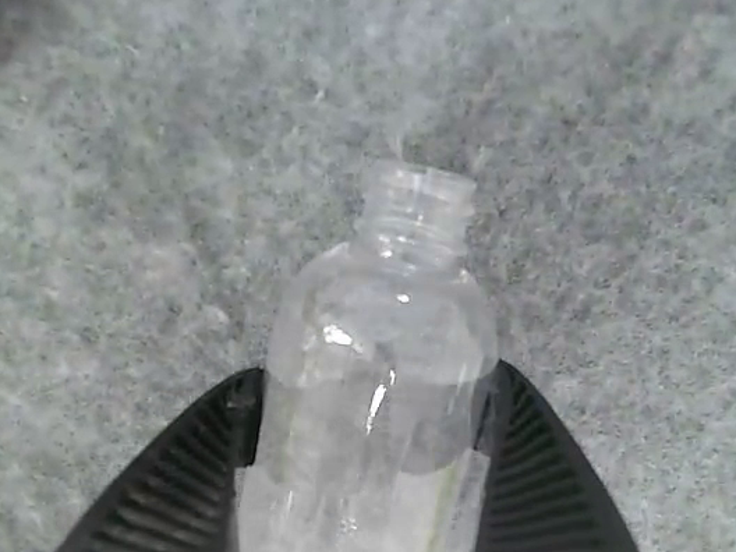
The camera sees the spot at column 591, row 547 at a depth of 0.085 meters.
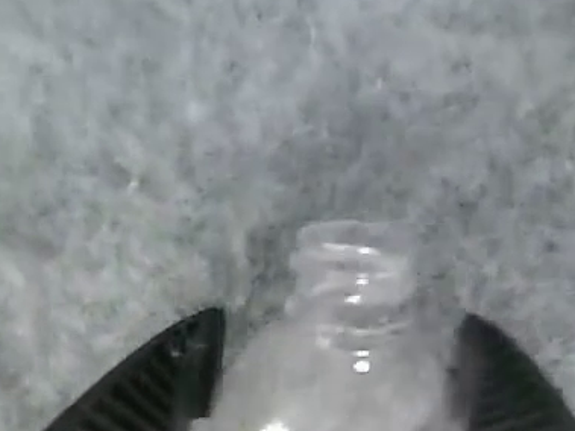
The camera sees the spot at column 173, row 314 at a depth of 0.127 meters.
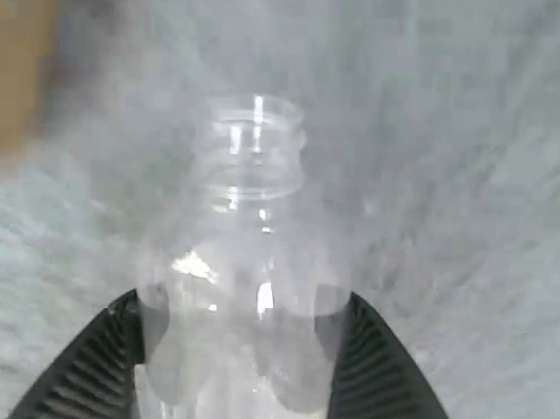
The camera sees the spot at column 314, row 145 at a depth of 0.177 meters.
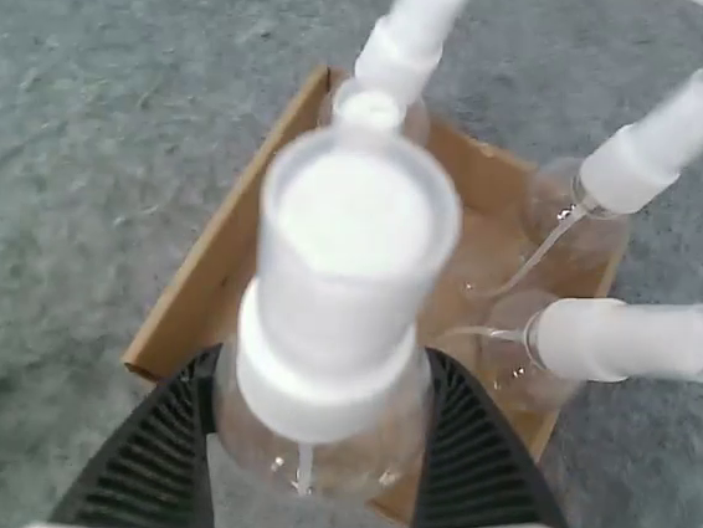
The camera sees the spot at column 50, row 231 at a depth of 0.274 meters.
